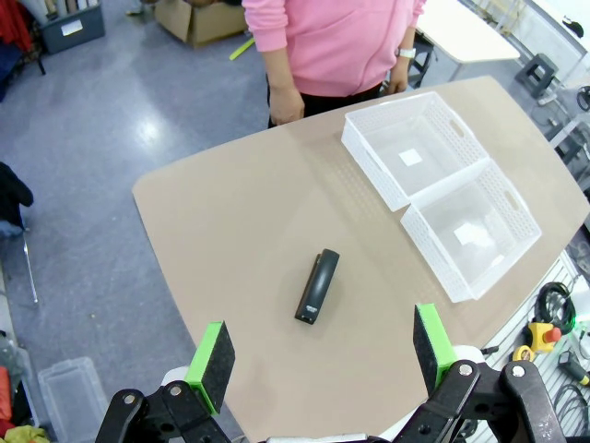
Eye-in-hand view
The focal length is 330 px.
| the point at (322, 403) z-depth | 0.47m |
| proximity winner the point at (403, 389) vs the point at (135, 244) | The point at (403, 389) |
| closer to camera (the point at (74, 113) vs the point at (171, 67)) | The point at (74, 113) |
| far object the point at (347, 287) vs the point at (266, 120) | The point at (266, 120) |
